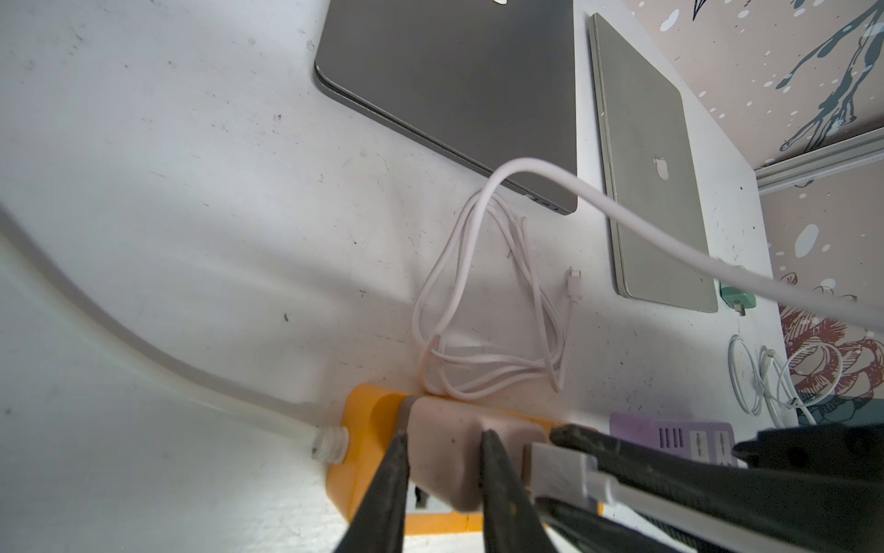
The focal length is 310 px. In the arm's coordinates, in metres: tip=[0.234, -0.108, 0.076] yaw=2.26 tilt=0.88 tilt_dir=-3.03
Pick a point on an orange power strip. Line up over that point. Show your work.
Orange power strip: at (369, 416)
Spot straight below the gripper: (429, 441)
Offset right in the image ≈ -0.007 m
Offset up in the image ≈ 0.002 m
Image right, in the arm's axes = (cos(yaw), sin(yaw)) = (cos(2.26), sin(2.26)) = (-0.636, 0.772)
Image up, in the arm's axes = (-sin(yaw), cos(yaw)) = (-0.772, -0.636)
Move = offset right × image right + offset up × image up = -0.007 × (-0.636, 0.772) + 0.002 × (-0.772, -0.636) = (0.003, -0.007) m
Goal = tip + move = (0.234, -0.108) + (0.003, -0.007) = (0.237, -0.115) m
Distance to move = √(0.003² + (-0.007)²) = 0.008 m
Lined up before moving (within 0.02 m)? 0.008 < 0.02, so yes
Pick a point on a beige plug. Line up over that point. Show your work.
Beige plug: at (444, 460)
Spot straight below the gripper: (429, 441)
Offset right in the image ≈ 0.003 m
Offset up in the image ≈ -0.005 m
Image right, in the arm's axes = (cos(yaw), sin(yaw)) = (cos(2.26), sin(2.26)) = (-0.636, 0.772)
Image up, in the arm's axes = (-sin(yaw), cos(yaw)) = (-0.772, -0.636)
Move = offset right × image right + offset up × image up = 0.003 × (-0.636, 0.772) + (-0.005) × (-0.772, -0.636) = (0.002, 0.005) m
Goal = tip + move = (0.234, -0.108) + (0.002, 0.005) = (0.236, -0.103) m
Distance to move = √(0.002² + 0.005²) = 0.005 m
Lined up before moving (within 0.02 m)? 0.005 < 0.02, so yes
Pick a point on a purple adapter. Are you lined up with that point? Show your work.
Purple adapter: at (670, 431)
Spot straight below the gripper: (429, 441)
Offset right in the image ≈ 0.233 m
Offset up in the image ≈ -0.030 m (measured parallel to the ground, though from here the point appears above the landing spot)
Image right, in the arm's axes = (cos(yaw), sin(yaw)) = (cos(2.26), sin(2.26)) = (-0.636, 0.772)
Image up, in the arm's axes = (-sin(yaw), cos(yaw)) = (-0.772, -0.636)
Move = offset right × image right + offset up × image up = 0.233 × (-0.636, 0.772) + (-0.030) × (-0.772, -0.636) = (-0.125, 0.199) m
Goal = tip + move = (0.234, -0.108) + (-0.125, 0.199) = (0.109, 0.091) m
Distance to move = √((-0.125)² + 0.199²) = 0.235 m
Lined up (within 0.02 m)? 0.235 ≥ 0.02, so no
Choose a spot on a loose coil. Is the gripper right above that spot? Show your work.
Loose coil: at (484, 336)
Spot straight below the gripper: (429, 441)
Offset right in the image ≈ 0.075 m
Offset up in the image ≈ 0.036 m
Image right, in the arm's axes = (cos(yaw), sin(yaw)) = (cos(2.26), sin(2.26)) = (-0.636, 0.772)
Image up, in the arm's axes = (-sin(yaw), cos(yaw)) = (-0.772, -0.636)
Move = offset right × image right + offset up × image up = 0.075 × (-0.636, 0.772) + 0.036 × (-0.772, -0.636) = (-0.075, 0.035) m
Goal = tip + move = (0.234, -0.108) + (-0.075, 0.035) = (0.159, -0.073) m
Distance to move = √((-0.075)² + 0.035²) = 0.083 m
Lined up (within 0.02 m)? 0.083 ≥ 0.02, so no
